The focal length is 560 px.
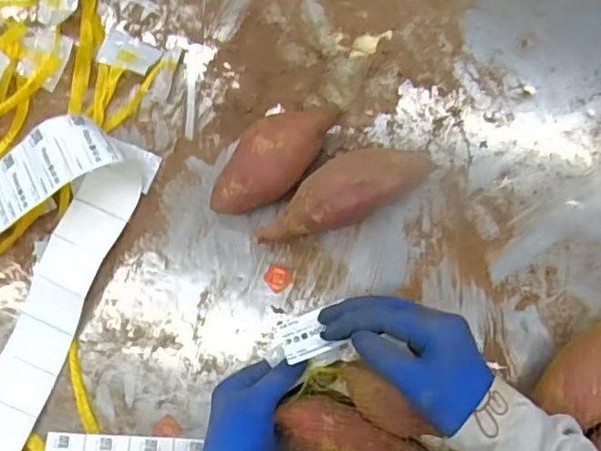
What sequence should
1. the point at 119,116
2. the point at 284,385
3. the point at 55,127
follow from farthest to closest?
the point at 119,116 → the point at 55,127 → the point at 284,385

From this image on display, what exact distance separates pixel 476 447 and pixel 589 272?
0.224 metres

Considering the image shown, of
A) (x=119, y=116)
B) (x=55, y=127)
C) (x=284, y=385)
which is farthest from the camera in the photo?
(x=119, y=116)

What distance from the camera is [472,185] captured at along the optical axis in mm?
528

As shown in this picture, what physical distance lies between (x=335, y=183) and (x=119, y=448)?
311 mm

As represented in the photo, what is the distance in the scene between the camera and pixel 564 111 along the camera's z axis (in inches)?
20.79

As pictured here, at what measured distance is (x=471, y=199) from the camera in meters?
0.526

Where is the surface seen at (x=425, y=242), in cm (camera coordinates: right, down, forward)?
(11.8, 1.6, 52.5)

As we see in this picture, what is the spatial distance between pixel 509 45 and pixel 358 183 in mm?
214

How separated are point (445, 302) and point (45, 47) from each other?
468mm

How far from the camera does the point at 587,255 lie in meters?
0.507

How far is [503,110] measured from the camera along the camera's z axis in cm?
53.5

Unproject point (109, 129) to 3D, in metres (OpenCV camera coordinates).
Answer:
(-0.190, -0.096, 0.568)

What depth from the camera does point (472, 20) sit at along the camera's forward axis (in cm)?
54.8

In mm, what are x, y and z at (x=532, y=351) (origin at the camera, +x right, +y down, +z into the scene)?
(210, 114, 500)

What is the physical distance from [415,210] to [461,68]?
0.146m

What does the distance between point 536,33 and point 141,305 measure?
0.462 meters

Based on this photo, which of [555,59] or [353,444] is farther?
[555,59]

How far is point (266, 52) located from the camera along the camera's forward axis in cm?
56.8

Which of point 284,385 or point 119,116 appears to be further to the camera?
point 119,116

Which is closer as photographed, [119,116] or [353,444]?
[353,444]

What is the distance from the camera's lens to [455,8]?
0.551 meters

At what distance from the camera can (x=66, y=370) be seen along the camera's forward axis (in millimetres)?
533
